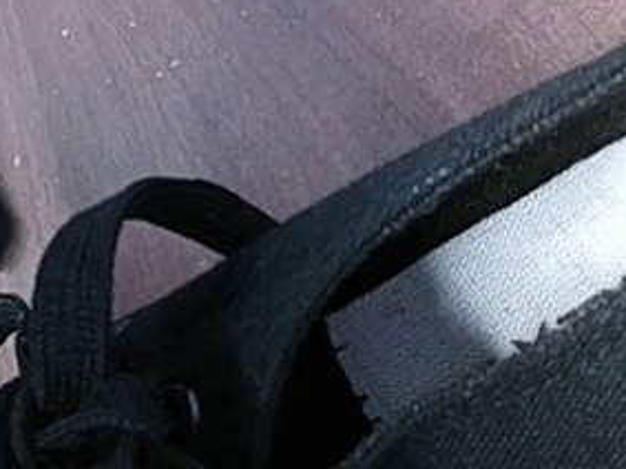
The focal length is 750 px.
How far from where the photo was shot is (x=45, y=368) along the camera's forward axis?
3.70 inches

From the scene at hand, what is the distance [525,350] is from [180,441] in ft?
0.146

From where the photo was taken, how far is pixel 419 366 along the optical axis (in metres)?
0.115

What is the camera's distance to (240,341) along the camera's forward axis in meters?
0.095

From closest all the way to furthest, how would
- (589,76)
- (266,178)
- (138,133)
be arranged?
(589,76), (266,178), (138,133)

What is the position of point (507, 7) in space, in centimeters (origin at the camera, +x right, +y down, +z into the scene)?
(4.6, -5.2, 16.4)

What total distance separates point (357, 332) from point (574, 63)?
0.259 feet

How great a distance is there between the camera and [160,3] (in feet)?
0.728

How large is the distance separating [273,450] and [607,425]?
42 millimetres

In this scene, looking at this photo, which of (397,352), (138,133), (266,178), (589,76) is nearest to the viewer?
(589,76)

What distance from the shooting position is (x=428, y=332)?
0.383 feet

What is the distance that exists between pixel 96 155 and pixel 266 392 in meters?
0.141

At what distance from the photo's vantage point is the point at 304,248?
3.78 inches

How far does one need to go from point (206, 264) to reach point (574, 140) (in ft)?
0.341

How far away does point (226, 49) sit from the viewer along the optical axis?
0.201 m

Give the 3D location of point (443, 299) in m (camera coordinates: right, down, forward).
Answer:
(0.021, 0.010, 0.117)

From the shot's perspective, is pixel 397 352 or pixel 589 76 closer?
pixel 589 76

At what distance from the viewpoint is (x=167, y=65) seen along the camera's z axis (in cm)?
21.0

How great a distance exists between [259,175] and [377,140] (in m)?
0.031

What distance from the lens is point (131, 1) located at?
0.229 m

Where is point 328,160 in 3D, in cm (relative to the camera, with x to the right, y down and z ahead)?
(0.4, -1.7, 17.3)

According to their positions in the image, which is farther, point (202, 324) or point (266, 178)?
point (266, 178)
